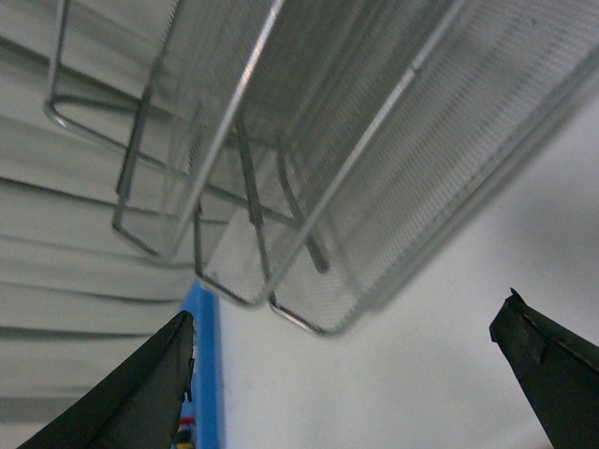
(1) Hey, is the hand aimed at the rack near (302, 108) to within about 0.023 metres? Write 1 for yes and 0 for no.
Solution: 0
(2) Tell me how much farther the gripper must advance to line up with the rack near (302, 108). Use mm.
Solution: Around 432 millimetres forward.
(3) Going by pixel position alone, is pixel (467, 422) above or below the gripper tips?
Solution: In the frame, pixel (467, 422) is below the gripper tips.
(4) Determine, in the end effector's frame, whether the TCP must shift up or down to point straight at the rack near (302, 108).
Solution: Move down.
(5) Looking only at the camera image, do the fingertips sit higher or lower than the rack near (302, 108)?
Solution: The fingertips are lower in the camera image.
